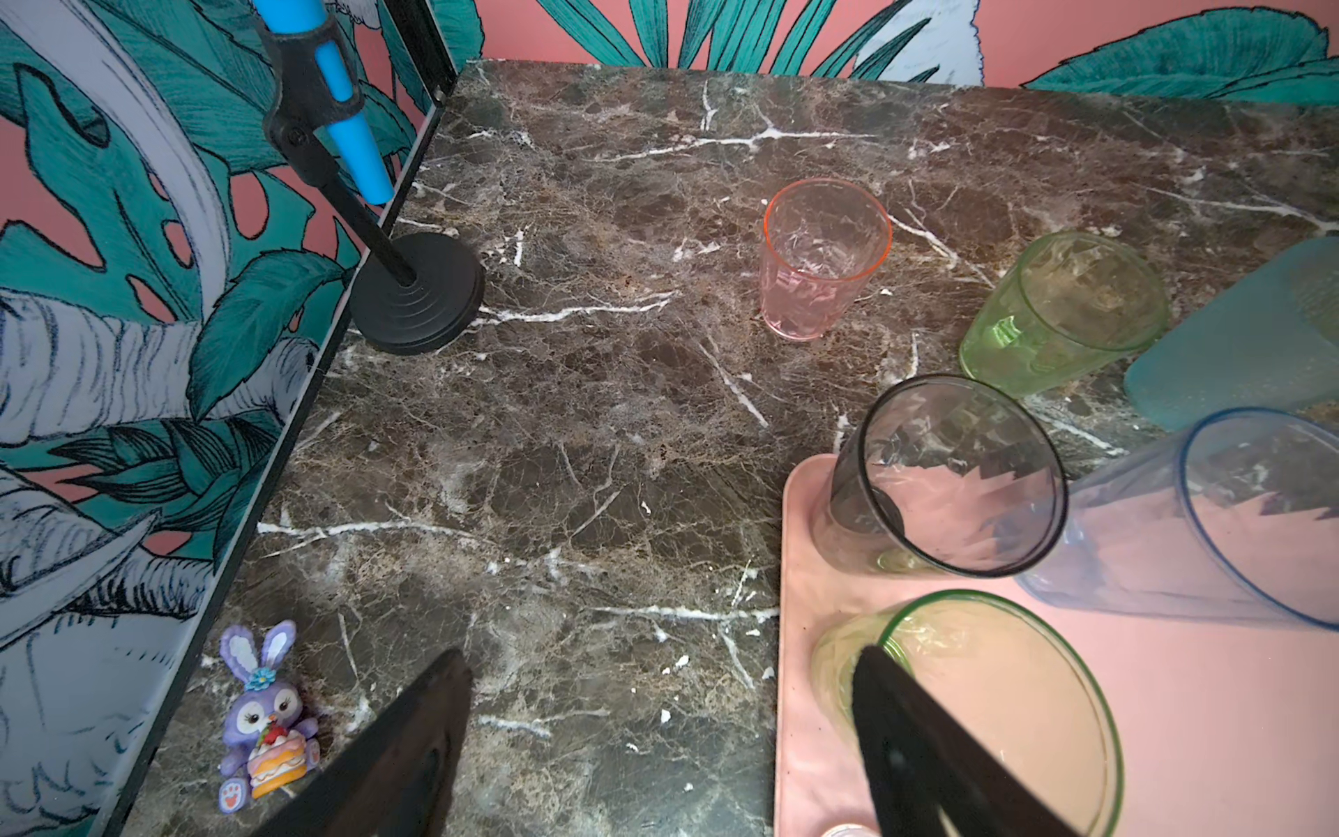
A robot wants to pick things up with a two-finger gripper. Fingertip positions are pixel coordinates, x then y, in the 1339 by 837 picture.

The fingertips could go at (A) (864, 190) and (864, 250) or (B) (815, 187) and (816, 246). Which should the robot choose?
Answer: B

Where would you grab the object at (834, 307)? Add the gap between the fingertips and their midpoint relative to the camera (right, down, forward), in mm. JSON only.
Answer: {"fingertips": [[752, 278], [882, 286]], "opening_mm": 90, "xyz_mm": [113, -81, 332]}

